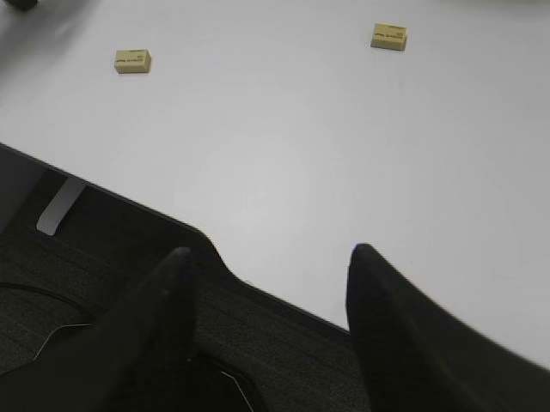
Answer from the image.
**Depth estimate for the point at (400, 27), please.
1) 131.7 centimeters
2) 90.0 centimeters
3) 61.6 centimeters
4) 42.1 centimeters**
4

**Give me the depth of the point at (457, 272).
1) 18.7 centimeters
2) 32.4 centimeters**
2

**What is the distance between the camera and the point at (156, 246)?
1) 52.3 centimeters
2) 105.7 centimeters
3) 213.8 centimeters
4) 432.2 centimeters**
2

